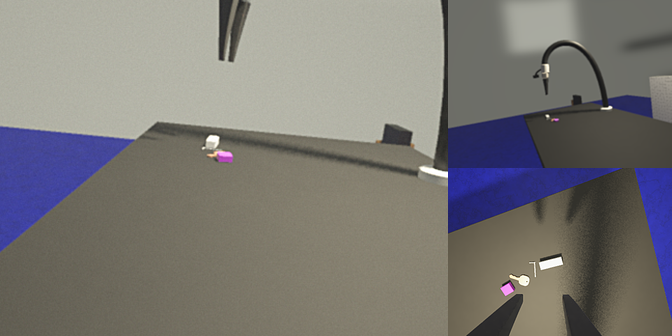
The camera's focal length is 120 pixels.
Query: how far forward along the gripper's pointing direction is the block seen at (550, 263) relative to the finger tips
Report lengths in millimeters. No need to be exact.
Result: 162
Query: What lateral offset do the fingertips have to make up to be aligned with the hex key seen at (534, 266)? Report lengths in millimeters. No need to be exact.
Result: 35 to the left
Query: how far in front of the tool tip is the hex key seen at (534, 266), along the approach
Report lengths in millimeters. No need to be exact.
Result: 176
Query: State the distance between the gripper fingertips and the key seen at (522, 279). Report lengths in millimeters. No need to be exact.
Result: 191
